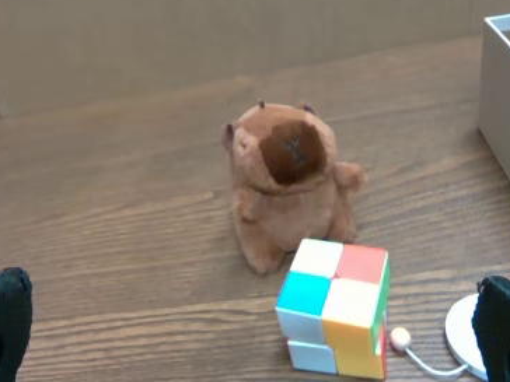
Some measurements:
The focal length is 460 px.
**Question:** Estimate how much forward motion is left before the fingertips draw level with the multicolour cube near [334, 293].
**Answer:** 0.100 metres

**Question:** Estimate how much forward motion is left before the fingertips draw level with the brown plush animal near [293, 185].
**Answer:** 0.164 metres

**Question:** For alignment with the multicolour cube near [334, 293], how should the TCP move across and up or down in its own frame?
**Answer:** 0.040 metres right, 0.103 metres down

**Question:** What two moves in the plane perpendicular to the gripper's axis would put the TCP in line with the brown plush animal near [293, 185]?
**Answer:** 0.023 metres right, 0.079 metres down

